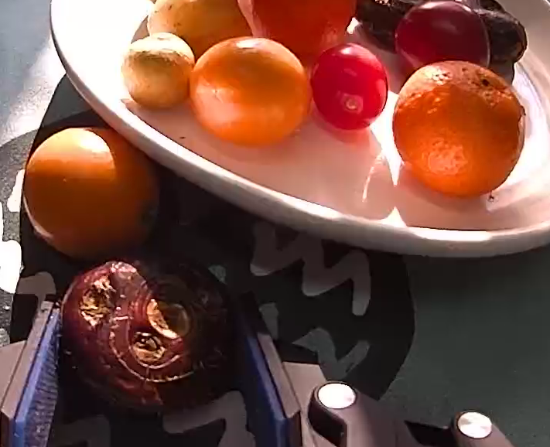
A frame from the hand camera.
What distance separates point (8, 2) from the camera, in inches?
8.0 inches.
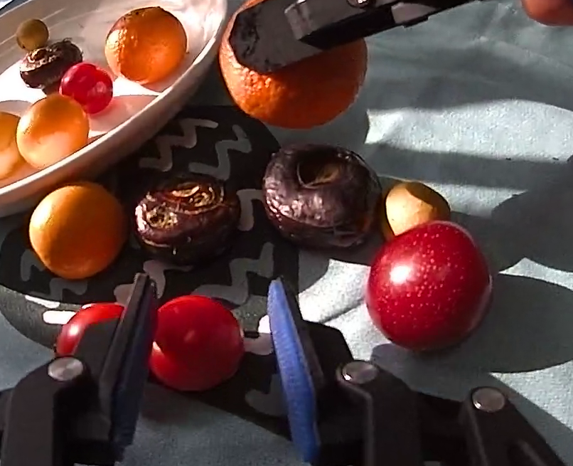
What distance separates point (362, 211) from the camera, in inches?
5.8 inches.
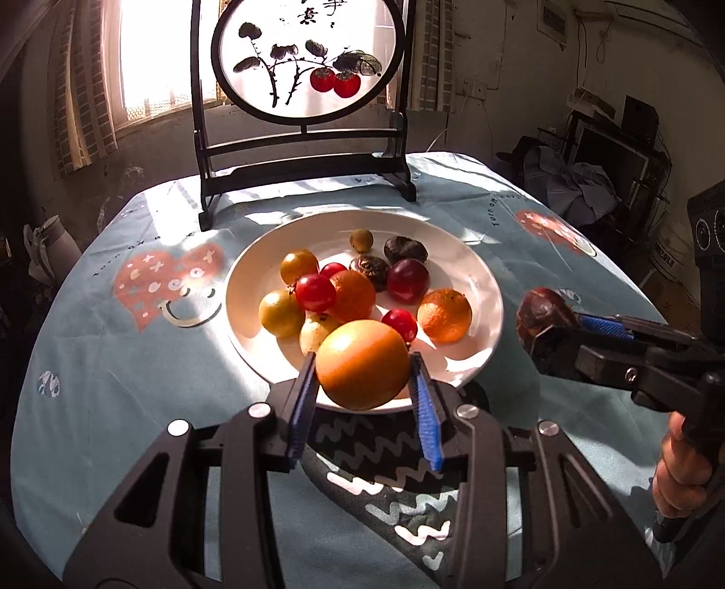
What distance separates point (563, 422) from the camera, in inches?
6.7 inches.
